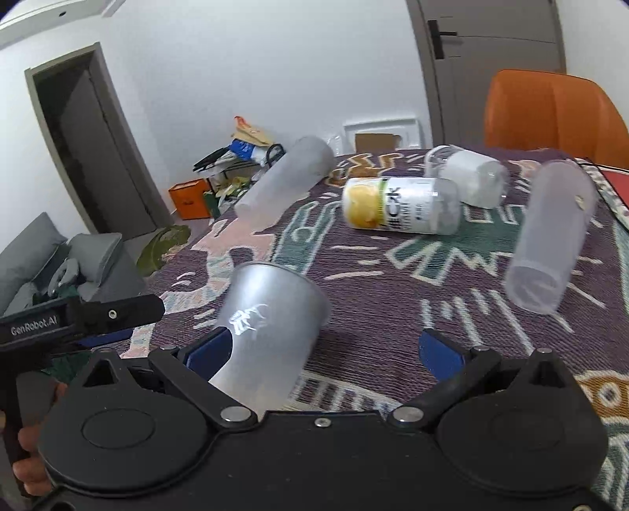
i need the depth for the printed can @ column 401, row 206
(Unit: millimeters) 290 mm
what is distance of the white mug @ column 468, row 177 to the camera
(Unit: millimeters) 305 mm
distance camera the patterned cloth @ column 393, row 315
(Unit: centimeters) 24.0 cm
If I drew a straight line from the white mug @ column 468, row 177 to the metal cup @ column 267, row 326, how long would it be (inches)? 11.0 in
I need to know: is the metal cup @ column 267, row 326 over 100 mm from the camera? yes
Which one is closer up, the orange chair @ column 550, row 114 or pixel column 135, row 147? the orange chair @ column 550, row 114
